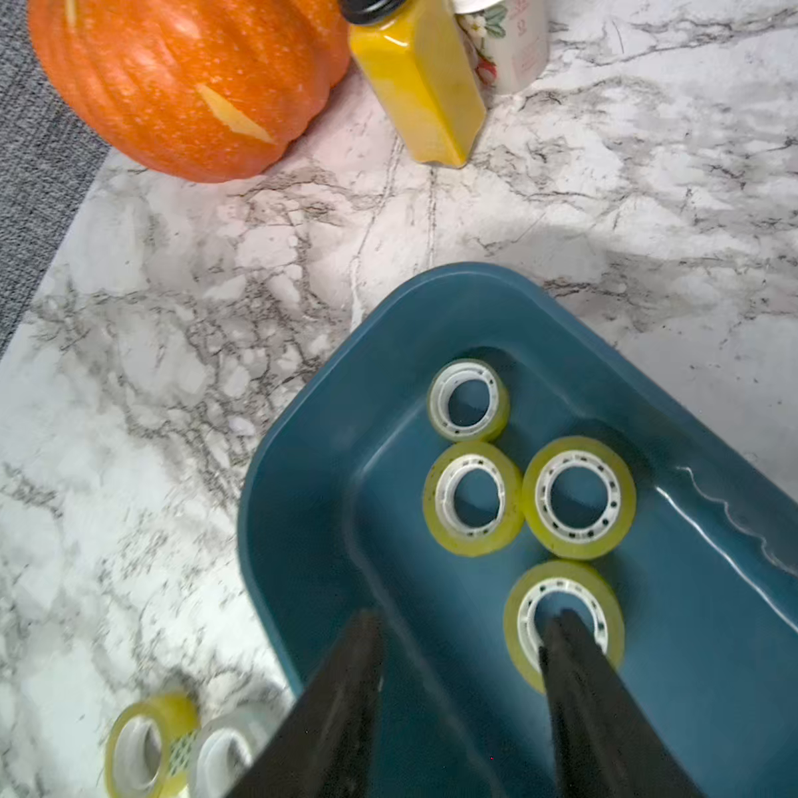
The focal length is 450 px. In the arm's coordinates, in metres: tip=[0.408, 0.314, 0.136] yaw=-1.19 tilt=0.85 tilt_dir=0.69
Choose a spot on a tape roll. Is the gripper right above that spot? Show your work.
Tape roll: pixel (153, 733)
Where the gripper would land: (550, 602)
Offset right in the image: about -0.237 m
Offset up in the image: about -0.073 m
Image right, in the arm's axes = (cos(yaw), sin(yaw)) = (cos(-1.19), sin(-1.19)) = (0.372, -0.928)
Image up, in the arm's axes = (-sin(yaw), cos(yaw)) = (0.928, 0.372)
Move = offset right * image right + offset up * image up = -0.237 * (0.372, -0.928) + (-0.073) * (0.928, 0.372) = (-0.156, 0.193) m
Goal = tip + move = (0.408, 0.314) + (-0.156, 0.193) = (0.252, 0.507) m
Distance to move = sqrt((-0.156)^2 + 0.193^2) = 0.248 m
Lined up (within 0.02 m)? 0.248 >= 0.02, so no
